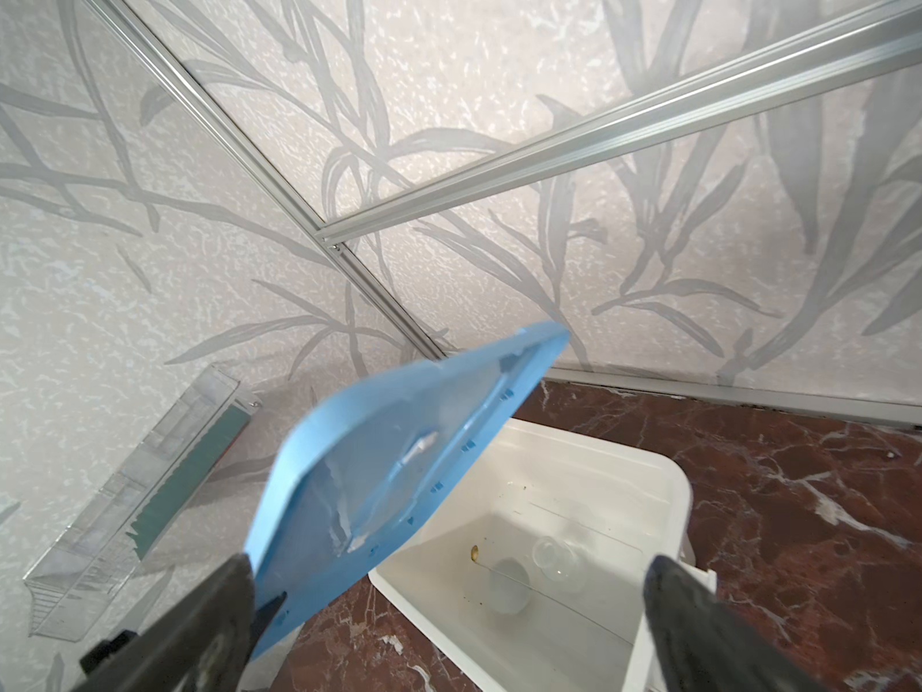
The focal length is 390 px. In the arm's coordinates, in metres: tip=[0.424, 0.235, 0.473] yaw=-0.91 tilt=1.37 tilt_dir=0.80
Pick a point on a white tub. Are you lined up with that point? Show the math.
White tub: pixel (602, 496)
Going straight down, the gripper lands: below the picture
Gap right in the picture ~ -0.033 m
Gap up in the picture ~ 0.212 m
Picture right, in the arm's axes = (cos(yaw), sin(yaw)) = (cos(-0.91), sin(-0.91)) = (0.614, -0.790)
Picture up, in the arm's axes = (-sin(yaw), cos(yaw)) = (0.790, 0.614)
Move = gap right * picture right + gap up * picture up = -0.033 * (0.614, -0.790) + 0.212 * (0.790, 0.614) = (0.147, 0.156) m
Target = tip + move = (0.424, 0.235) + (0.147, 0.156) = (0.571, 0.391) m
Length of the move = sqrt(0.147**2 + 0.156**2) = 0.214 m
Lined up (within 0.02 m)? 0.214 >= 0.02, so no
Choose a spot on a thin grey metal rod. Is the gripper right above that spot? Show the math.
Thin grey metal rod: pixel (894, 34)
Going straight down, the gripper lands: below the picture
Gap right in the picture ~ 0.271 m
Gap up in the picture ~ 0.253 m
Picture right, in the arm's axes = (cos(yaw), sin(yaw)) = (cos(-0.91), sin(-0.91)) = (0.614, -0.790)
Picture up, in the arm's axes = (-sin(yaw), cos(yaw)) = (0.790, 0.614)
Move = gap right * picture right + gap up * picture up = 0.271 * (0.614, -0.790) + 0.253 * (0.790, 0.614) = (0.366, -0.059) m
Target = tip + move = (0.424, 0.235) + (0.366, -0.059) = (0.790, 0.176) m
Length of the move = sqrt(0.366**2 + (-0.059)**2) = 0.371 m
Lined up (within 0.02 m)? 0.371 >= 0.02, so no
